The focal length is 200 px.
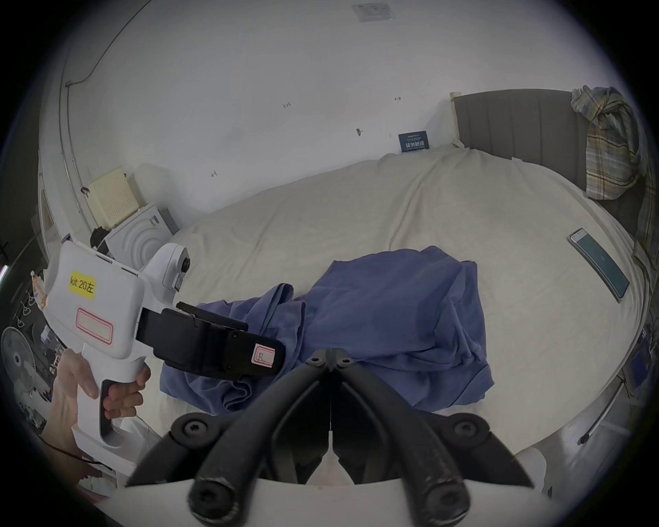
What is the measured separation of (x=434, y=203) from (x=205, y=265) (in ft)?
1.960

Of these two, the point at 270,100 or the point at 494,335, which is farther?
the point at 270,100

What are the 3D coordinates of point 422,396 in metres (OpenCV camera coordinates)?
(0.072, 0.103, 0.117)

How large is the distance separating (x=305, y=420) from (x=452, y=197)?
18.06 inches

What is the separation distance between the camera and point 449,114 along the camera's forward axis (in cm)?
78.1

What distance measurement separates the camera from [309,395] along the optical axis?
0.068m

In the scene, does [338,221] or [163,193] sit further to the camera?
[163,193]

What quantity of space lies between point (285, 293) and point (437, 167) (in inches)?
23.93

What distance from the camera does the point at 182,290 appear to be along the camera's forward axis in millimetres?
412

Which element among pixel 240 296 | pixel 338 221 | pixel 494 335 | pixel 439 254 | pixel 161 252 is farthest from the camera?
pixel 338 221

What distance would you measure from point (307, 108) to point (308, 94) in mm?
93

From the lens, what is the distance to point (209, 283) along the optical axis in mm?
391

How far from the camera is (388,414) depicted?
5.0cm

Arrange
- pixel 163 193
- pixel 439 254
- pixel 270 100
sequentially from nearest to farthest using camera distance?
pixel 439 254 → pixel 270 100 → pixel 163 193

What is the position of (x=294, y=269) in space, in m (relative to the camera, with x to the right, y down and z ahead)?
(-0.061, 0.010, 0.338)

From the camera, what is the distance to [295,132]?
3.158 feet

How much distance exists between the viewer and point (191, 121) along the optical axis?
0.870 metres

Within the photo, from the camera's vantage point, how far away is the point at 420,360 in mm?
131

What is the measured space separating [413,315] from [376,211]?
302 mm

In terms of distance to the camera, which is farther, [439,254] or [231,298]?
[231,298]

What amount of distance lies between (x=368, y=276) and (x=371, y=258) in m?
0.038

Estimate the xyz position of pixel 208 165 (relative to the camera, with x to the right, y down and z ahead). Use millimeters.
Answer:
(-837, -682, 1078)

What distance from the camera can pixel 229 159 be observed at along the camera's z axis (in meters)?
1.056
